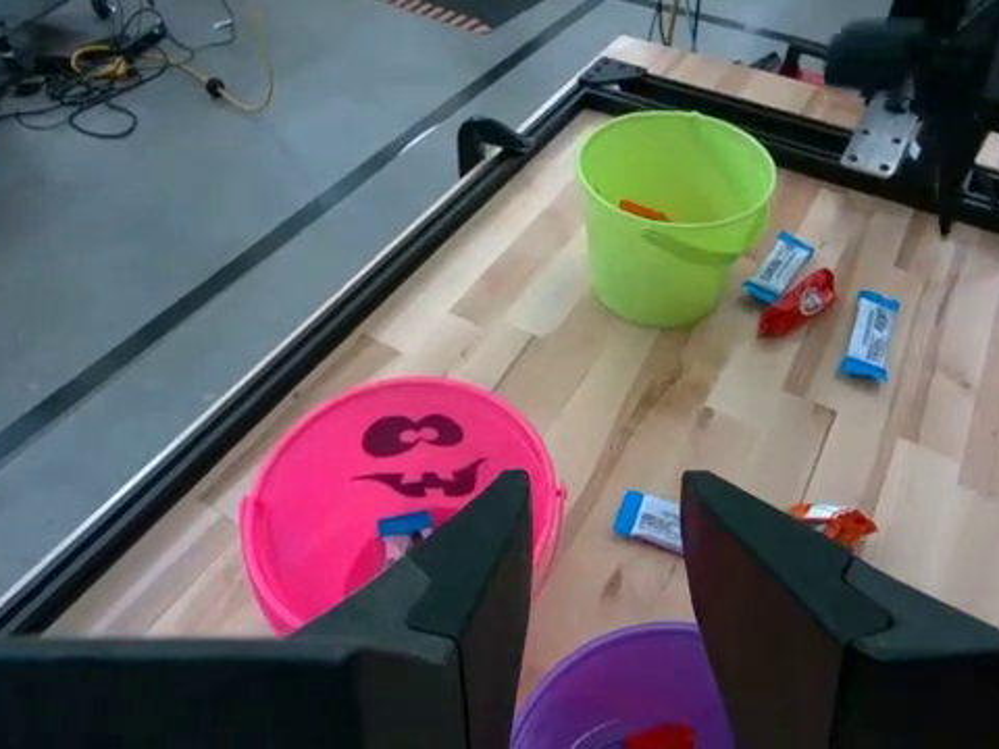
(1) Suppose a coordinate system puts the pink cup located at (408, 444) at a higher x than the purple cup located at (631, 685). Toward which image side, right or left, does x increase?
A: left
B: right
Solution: A
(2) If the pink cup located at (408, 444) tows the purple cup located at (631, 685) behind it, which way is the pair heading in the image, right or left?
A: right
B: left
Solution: B
